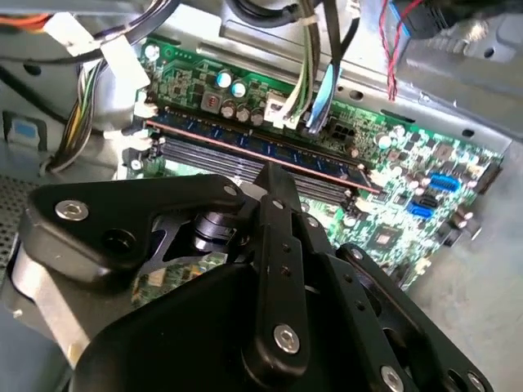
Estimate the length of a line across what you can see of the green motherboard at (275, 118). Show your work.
Real size ≈ 25.0 cm
Edges: (146, 42), (465, 230)
Size in pixels = √((465 − 146)² + (230 − 42)²) = 370 px
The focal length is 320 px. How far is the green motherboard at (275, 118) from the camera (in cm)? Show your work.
Distance = focal length × real size / size in pixels = 320 × 25.0 / 370 = 21.6 cm
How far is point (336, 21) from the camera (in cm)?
14.5
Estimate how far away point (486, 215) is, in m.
0.23
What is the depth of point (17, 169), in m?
0.20
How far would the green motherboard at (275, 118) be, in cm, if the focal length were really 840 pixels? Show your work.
Distance = focal length × real size / size in pixels = 840 × 25.0 / 370 = 56.8 cm
